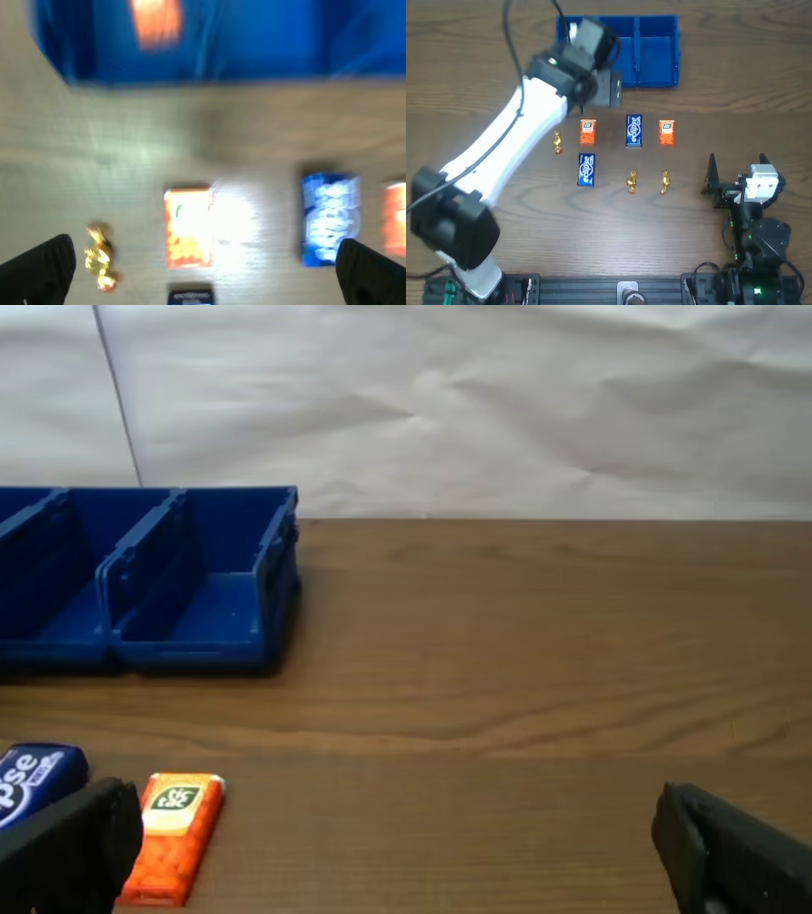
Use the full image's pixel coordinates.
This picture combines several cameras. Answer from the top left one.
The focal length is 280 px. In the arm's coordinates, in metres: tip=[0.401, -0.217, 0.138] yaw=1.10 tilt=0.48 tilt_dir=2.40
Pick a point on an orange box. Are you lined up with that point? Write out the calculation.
Orange box: pixel (157, 19)
Spot straight below the gripper: (188, 193)
Gap right in the picture ≈ -0.028 m
Gap up in the picture ≈ 0.148 m
Picture right, in the arm's axes = (cos(yaw), sin(yaw)) = (cos(1.10), sin(1.10)) = (0.454, 0.891)
Picture up, in the arm's axes = (-sin(yaw), cos(yaw)) = (-0.891, 0.454)
Move = gap right × picture right + gap up × picture up = -0.028 × (0.454, 0.891) + 0.148 × (-0.891, 0.454) = (-0.145, 0.042) m
Goal = tip + move = (0.401, -0.217) + (-0.145, 0.042) = (0.256, -0.175) m
Length of the move = √((-0.145)² + 0.042²) = 0.151 m
Lined up (within 0.02 m)? 0.151 ≥ 0.02, so no
